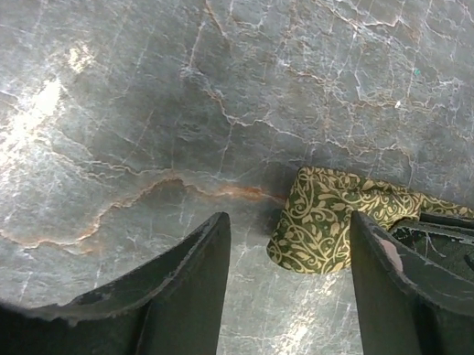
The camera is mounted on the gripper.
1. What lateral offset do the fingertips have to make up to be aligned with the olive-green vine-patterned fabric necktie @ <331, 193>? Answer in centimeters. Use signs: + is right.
+1.8
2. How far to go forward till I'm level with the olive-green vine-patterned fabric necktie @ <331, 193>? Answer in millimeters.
18
